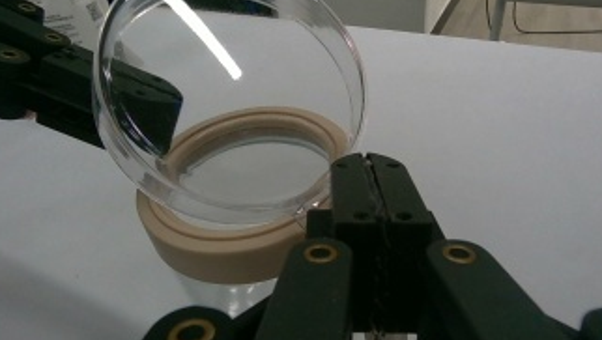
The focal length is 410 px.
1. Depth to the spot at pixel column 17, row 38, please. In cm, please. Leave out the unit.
13
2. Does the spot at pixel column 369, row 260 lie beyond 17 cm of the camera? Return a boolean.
false
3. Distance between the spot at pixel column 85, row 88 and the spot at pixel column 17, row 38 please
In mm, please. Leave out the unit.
27
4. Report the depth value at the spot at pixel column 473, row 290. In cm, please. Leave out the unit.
6
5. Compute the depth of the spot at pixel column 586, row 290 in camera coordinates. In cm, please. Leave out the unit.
19
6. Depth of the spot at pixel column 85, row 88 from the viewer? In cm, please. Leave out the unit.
13
